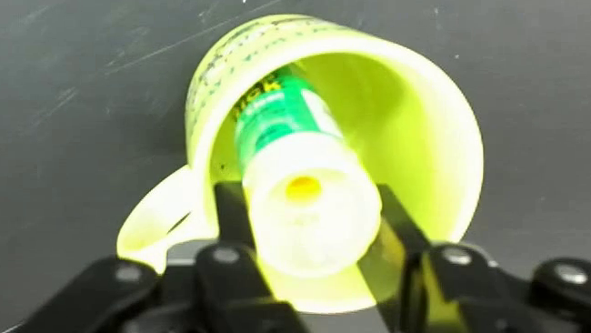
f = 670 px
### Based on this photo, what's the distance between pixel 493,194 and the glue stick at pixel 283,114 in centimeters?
17.4

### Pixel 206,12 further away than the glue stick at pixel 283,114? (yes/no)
Yes

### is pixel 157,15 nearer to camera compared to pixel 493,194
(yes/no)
Yes

